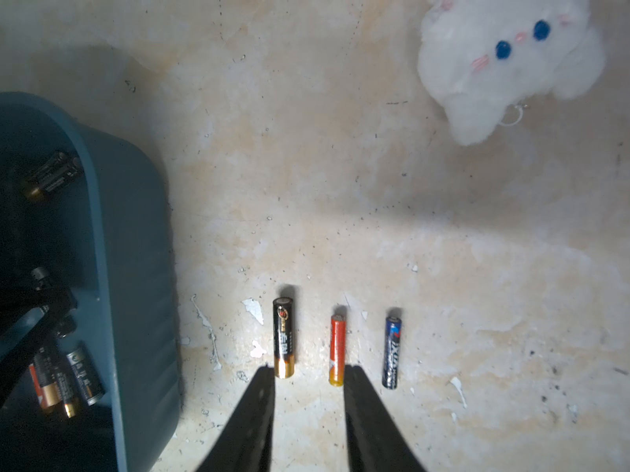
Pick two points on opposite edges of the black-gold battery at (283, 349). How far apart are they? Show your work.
Real size ≈ 5.1 cm
Endpoints: (282, 297), (284, 378)
Apparent size = √((284 − 282)² + (378 − 297)²) = 81 px
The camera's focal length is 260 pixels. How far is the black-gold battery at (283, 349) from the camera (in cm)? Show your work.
Depth = focal length × real size ÷ apparent size = 260 × 5.1 ÷ 81 = 16.4 cm
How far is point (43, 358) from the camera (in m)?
0.214
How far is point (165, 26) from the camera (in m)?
0.184
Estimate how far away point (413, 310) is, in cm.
17.1
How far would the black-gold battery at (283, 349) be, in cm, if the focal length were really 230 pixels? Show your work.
Depth = focal length × real size ÷ apparent size = 230 × 5.1 ÷ 81 = 14.5 cm
